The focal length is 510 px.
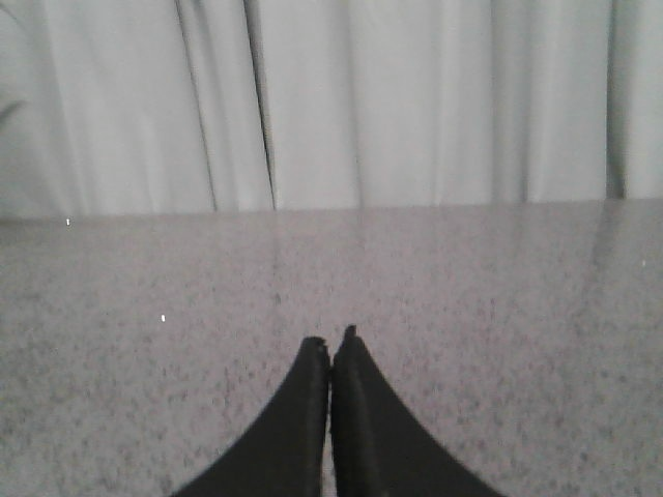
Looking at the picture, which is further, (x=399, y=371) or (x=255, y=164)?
(x=255, y=164)

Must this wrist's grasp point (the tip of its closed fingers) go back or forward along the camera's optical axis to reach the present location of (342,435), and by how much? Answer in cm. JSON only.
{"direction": "back", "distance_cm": 2.5}

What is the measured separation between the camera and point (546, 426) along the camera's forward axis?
0.247 meters

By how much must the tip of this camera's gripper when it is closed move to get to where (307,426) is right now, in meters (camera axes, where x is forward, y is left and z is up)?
(-0.039, 0.003, 0.003)

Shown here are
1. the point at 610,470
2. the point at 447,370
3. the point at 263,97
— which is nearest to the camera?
the point at 610,470

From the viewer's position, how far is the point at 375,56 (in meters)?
0.580

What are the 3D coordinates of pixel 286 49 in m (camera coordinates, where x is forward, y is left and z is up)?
(0.547, 0.049, 0.191)

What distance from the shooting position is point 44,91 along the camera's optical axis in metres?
0.569

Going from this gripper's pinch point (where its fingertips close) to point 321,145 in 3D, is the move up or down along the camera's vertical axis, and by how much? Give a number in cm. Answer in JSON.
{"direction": "up", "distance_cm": 12.7}

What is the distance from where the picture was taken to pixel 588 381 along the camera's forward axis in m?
0.279

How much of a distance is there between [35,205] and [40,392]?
0.391 meters

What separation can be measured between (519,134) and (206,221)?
1.228ft

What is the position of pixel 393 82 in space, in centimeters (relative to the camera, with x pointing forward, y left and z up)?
(58.2, -6.9, 16.6)

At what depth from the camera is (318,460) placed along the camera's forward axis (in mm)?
70

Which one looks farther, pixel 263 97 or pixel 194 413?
pixel 263 97

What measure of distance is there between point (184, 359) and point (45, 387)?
7.8 centimetres

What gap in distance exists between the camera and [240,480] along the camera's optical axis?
6.3 centimetres

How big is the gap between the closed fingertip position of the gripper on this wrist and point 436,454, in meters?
0.047

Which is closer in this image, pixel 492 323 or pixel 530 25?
pixel 492 323

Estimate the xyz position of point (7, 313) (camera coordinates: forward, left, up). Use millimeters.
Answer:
(394, 248, -65)

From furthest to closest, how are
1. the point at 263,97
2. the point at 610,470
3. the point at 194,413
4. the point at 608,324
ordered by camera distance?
the point at 263,97 → the point at 608,324 → the point at 194,413 → the point at 610,470

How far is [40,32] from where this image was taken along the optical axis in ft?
1.801

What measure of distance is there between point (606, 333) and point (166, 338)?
285 millimetres

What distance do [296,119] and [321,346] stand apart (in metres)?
0.488

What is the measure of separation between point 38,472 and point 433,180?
47.5 cm

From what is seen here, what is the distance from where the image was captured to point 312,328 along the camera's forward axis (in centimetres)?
34.7

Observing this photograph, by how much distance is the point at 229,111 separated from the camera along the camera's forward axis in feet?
1.875
